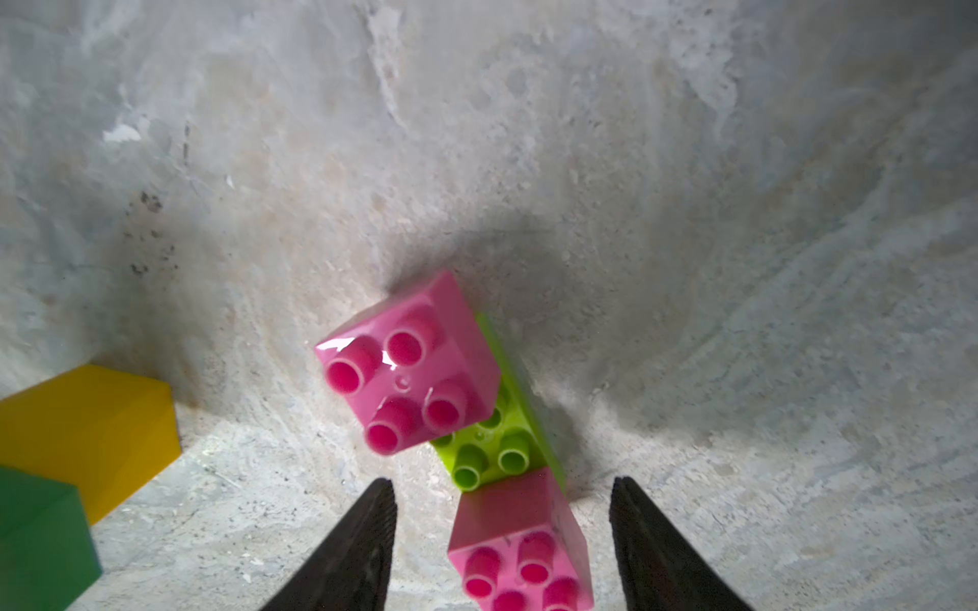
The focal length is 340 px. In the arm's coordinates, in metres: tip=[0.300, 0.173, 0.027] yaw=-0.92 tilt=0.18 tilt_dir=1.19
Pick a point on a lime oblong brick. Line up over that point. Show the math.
Lime oblong brick: pixel (492, 444)
Spot straight below the gripper: (499, 497)
Offset right in the picture ~ -0.004 m
Offset up in the picture ~ 0.008 m
Picture right, in the arm's axes = (cos(yaw), sin(yaw)) = (cos(-0.92), sin(-0.92)) = (0.606, -0.796)
Picture up, in the arm's axes = (-sin(yaw), cos(yaw)) = (0.796, 0.606)
Move = offset right * picture right + offset up * picture up = -0.004 * (0.606, -0.796) + 0.008 * (0.796, 0.606) = (0.004, 0.008) m
New position = tip + move = (0.300, 0.173) + (0.004, 0.008) = (0.304, 0.181) m
Distance to move = sqrt(0.004**2 + 0.008**2) = 0.009 m
Already lined up (within 0.02 m)? 0.009 < 0.02, so yes
